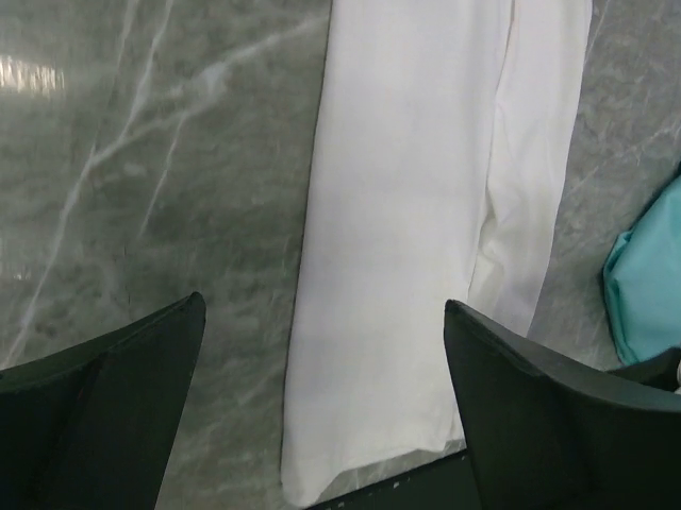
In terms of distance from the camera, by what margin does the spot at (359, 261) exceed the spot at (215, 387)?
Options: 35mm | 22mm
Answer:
35mm
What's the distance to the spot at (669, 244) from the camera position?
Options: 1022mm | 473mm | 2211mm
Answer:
473mm
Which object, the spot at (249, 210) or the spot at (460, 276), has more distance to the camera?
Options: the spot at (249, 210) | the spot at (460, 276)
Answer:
the spot at (460, 276)
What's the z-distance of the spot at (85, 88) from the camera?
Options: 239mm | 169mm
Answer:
169mm
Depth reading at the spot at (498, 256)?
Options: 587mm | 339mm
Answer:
339mm
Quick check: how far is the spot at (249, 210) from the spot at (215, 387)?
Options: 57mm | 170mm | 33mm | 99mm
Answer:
99mm
